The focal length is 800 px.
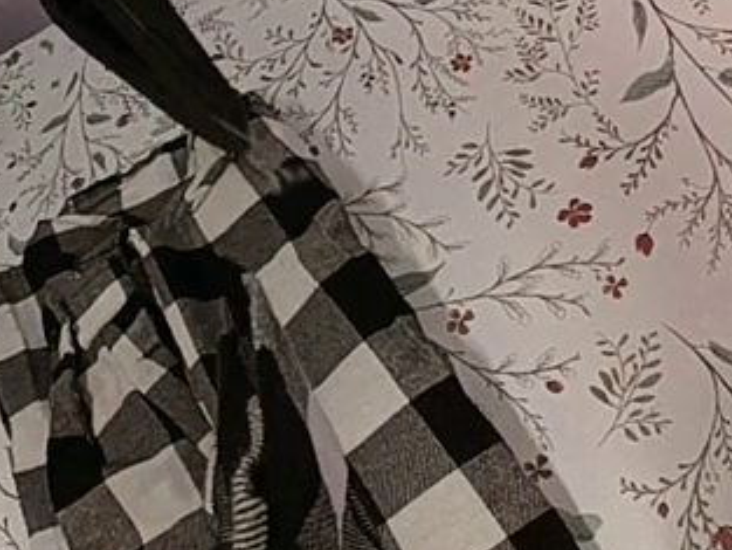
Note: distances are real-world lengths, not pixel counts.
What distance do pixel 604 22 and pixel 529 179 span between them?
0.118m

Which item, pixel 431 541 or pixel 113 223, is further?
pixel 113 223

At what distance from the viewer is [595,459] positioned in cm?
33.1

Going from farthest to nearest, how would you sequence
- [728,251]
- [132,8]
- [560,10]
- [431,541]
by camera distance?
[560,10], [728,251], [431,541], [132,8]

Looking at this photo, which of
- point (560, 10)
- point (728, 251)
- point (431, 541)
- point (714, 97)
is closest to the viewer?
point (431, 541)

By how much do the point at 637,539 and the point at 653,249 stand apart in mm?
136

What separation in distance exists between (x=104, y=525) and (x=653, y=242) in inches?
11.68

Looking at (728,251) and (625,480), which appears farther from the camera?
(728,251)

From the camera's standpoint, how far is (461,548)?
31.1cm

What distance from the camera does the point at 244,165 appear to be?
0.447m

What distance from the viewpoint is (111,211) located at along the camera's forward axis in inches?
18.98

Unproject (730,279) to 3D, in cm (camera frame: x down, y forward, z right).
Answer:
(0.6, 34.8, 17.0)

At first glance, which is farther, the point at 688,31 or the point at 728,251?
the point at 688,31

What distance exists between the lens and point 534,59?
0.447 m

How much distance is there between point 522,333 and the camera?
0.370 metres

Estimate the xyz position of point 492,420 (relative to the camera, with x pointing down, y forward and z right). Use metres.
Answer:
(0.066, 0.355, 0.057)

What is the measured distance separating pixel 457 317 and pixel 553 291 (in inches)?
1.88

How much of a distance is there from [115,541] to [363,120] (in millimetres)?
272

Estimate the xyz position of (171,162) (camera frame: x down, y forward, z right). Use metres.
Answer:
(-0.070, 0.484, -0.121)

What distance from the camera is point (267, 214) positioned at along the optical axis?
42.7 centimetres

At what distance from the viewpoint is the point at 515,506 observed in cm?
31.3

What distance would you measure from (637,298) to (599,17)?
0.184 metres

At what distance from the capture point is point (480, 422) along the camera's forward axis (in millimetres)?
332
